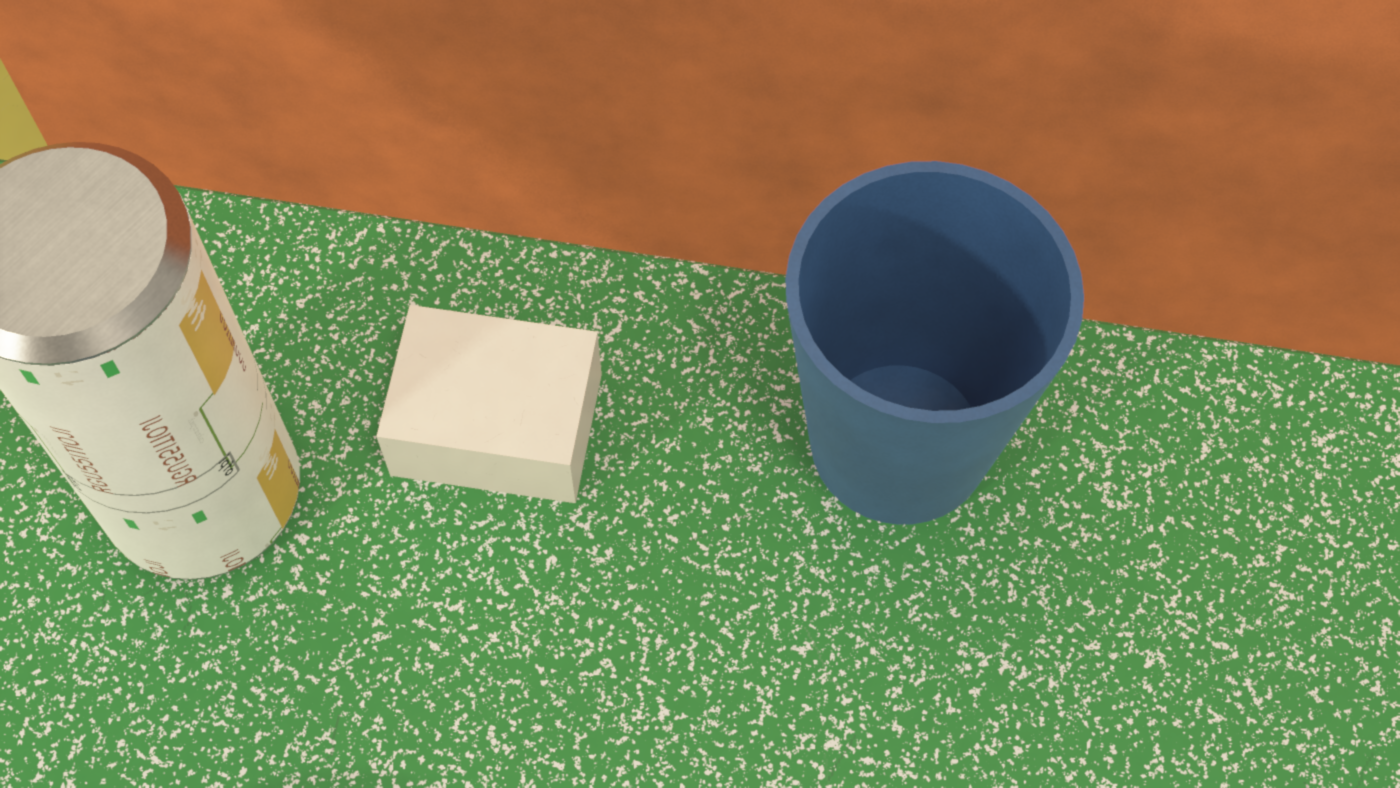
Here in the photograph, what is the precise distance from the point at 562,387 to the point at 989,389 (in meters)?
0.112

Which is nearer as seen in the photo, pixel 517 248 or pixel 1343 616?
pixel 1343 616

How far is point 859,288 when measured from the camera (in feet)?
1.652

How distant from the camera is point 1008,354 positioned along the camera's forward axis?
0.503 metres

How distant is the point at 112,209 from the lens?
410mm

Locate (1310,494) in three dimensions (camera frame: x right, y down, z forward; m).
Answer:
(0.163, 0.027, 0.528)

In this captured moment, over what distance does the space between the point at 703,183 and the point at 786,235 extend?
5.4cm

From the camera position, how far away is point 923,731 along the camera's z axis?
50.0 centimetres

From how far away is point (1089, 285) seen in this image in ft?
3.085

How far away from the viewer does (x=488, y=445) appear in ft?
1.660

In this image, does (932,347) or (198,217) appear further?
(198,217)

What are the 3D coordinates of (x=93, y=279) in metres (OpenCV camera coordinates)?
(-0.124, -0.023, 0.403)

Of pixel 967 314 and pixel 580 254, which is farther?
pixel 580 254

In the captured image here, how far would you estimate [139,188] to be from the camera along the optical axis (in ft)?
1.353

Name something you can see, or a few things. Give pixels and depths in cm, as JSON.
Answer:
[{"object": "cup", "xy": [925, 331], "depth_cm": 52.5}, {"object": "block", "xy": [491, 403], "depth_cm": 51.1}]

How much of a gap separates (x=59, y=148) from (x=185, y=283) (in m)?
0.041

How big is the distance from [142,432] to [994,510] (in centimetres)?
22.2

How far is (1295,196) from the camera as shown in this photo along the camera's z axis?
84.5 cm
